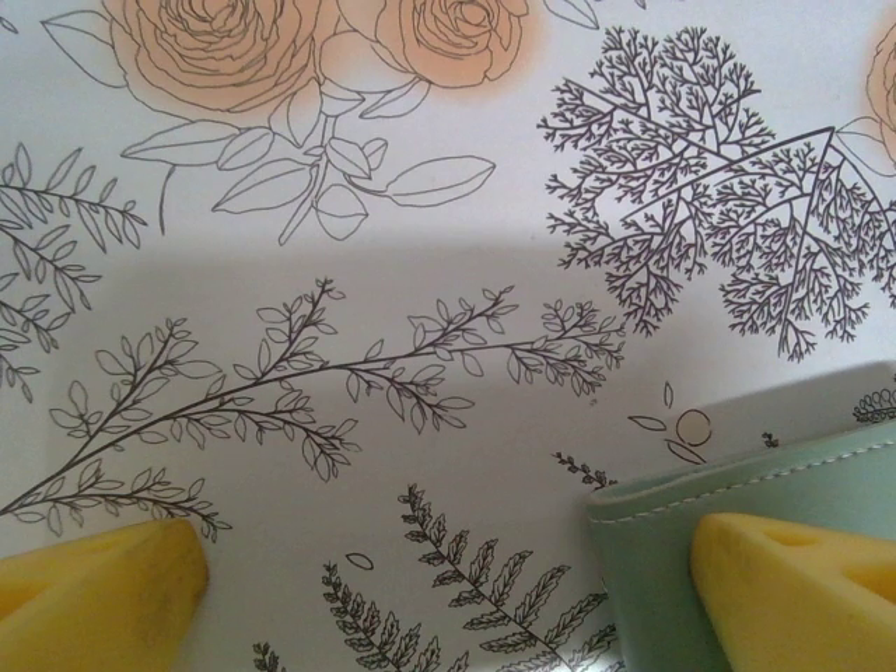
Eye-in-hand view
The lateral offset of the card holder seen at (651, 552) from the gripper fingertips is 3.2 cm to the right.
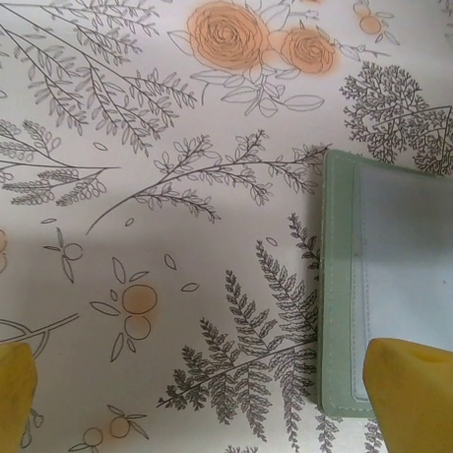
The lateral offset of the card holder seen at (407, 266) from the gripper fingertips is 8.8 cm to the right.
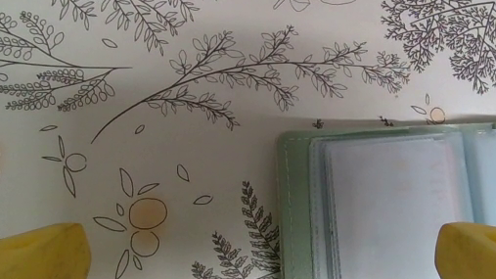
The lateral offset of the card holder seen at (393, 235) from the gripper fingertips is 4.5 cm to the right.
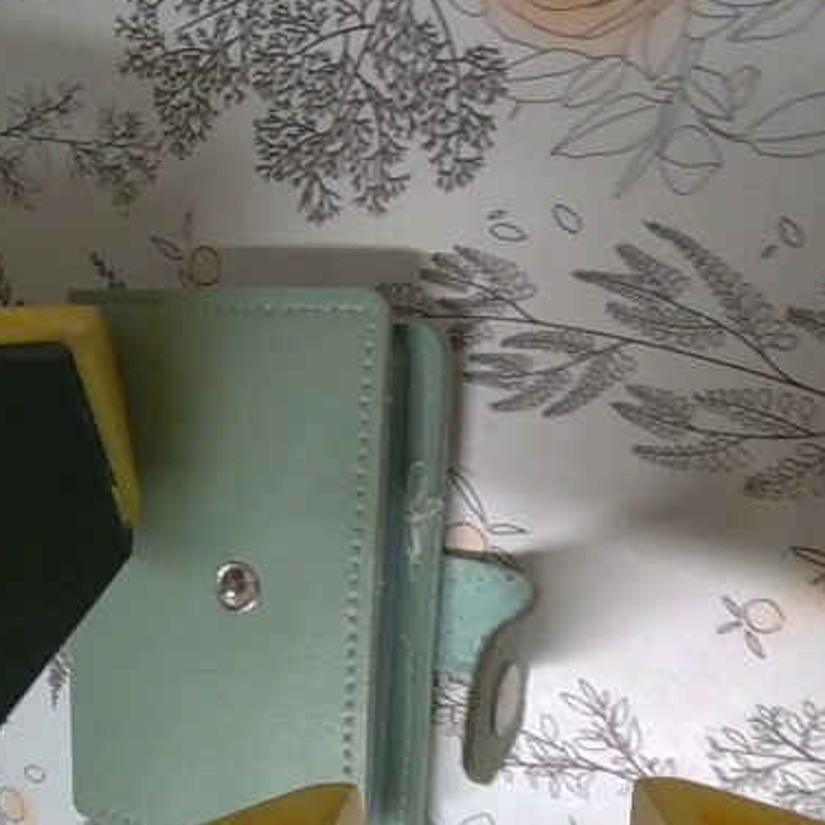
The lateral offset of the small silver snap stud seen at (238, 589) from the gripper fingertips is 4.4 cm to the left.
